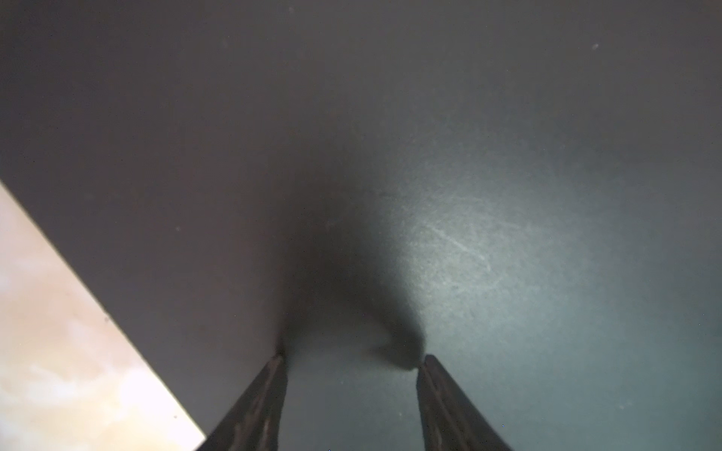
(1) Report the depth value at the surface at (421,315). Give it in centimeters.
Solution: Estimated at 9.2 cm.
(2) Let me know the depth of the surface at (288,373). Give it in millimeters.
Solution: 98 mm.
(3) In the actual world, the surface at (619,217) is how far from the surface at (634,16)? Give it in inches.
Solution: Around 2.1 in.
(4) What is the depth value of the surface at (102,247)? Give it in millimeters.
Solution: Depth: 78 mm.
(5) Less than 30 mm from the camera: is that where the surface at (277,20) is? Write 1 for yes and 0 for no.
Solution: 0
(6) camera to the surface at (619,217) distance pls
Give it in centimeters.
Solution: That's 8.3 cm.
